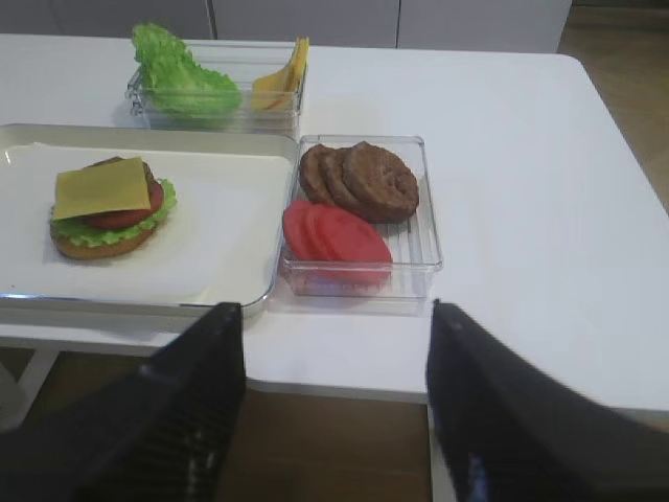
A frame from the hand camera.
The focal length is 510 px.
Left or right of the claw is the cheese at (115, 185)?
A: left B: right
A
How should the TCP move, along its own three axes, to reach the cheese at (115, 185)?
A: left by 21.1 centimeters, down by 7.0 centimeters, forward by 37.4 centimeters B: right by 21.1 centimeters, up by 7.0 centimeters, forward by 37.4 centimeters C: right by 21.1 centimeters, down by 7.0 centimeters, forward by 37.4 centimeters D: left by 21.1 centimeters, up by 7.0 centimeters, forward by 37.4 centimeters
A
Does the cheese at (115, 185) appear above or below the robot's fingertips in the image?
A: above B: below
A
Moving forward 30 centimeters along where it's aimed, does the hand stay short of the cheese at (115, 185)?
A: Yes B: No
A
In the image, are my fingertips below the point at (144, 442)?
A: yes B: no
B
